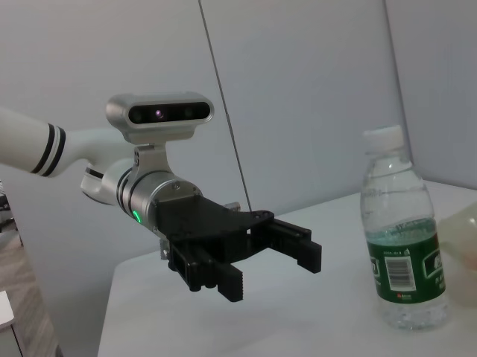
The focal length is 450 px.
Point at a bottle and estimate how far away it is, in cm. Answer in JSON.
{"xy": [399, 239], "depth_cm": 37.9}
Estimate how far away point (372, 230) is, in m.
0.39
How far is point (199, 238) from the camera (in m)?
0.32
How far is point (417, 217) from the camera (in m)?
0.38
